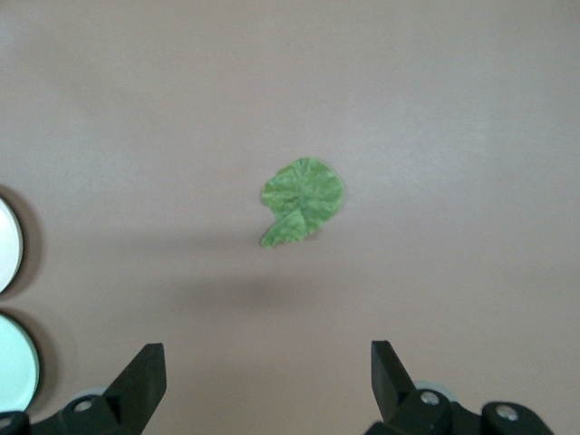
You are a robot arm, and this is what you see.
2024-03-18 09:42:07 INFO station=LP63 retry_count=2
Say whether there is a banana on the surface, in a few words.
No, there isn't.
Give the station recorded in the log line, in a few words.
LP63
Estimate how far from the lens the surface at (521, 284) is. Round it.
0.49 m
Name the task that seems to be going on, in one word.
Grasping
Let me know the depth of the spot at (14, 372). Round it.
0.56 m
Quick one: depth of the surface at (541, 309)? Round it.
0.49 m
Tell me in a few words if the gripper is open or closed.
It is open.
